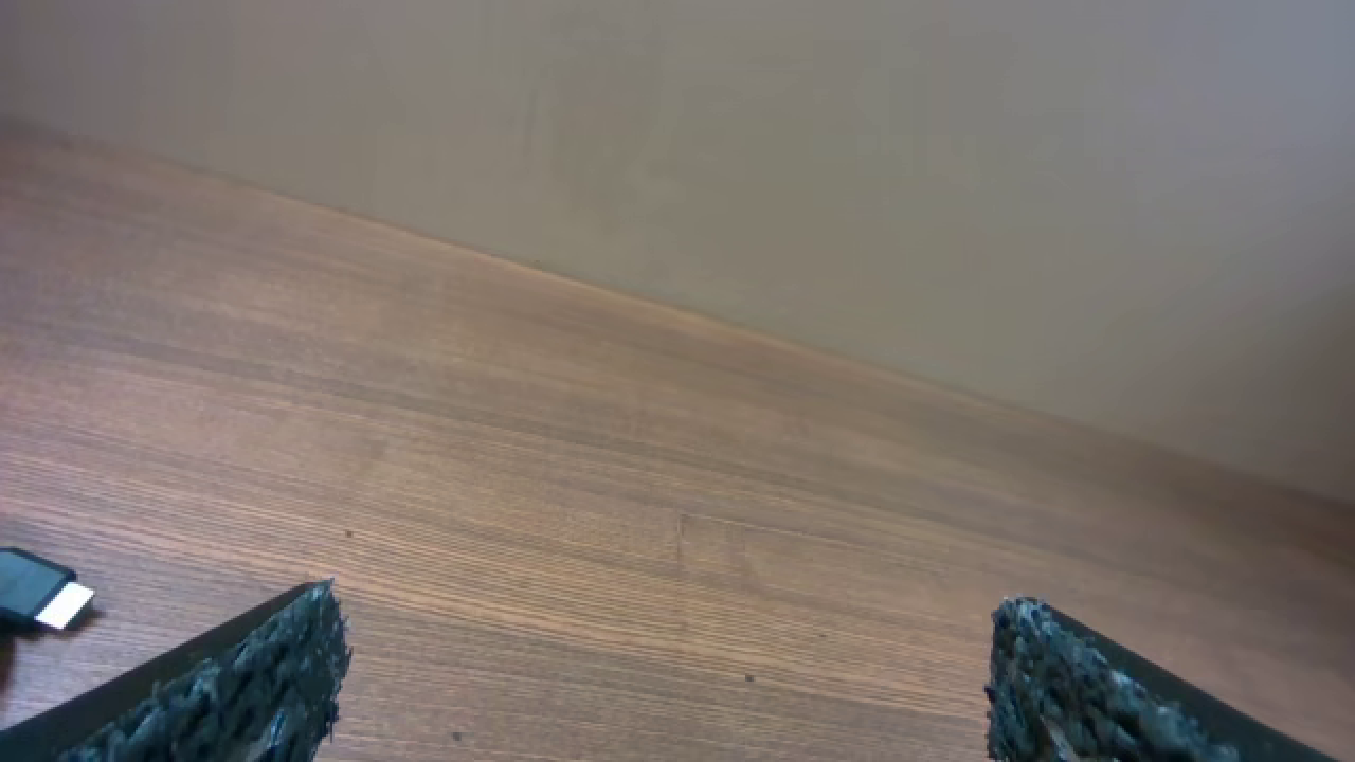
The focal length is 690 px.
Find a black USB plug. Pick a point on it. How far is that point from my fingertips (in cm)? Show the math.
Where the fingertips would meet: at (671, 626), depth ~ 9.5 cm
Black USB plug: at (45, 600), depth ~ 23.2 cm
Forward = object depth - fingertip depth = 23.2 - 9.5 = 13.7 cm
Right of the fingertips ~ -21.5 cm
Down from the fingertips ~ 4.0 cm
Distance = sqrt(forward**2 + right**2 + down**2) = sqrt(13.7**2 + (-21.5)**2 + 4.0**2) = 25.8 cm
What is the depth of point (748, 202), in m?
0.59
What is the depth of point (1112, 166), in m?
0.58
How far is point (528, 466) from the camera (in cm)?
37.7
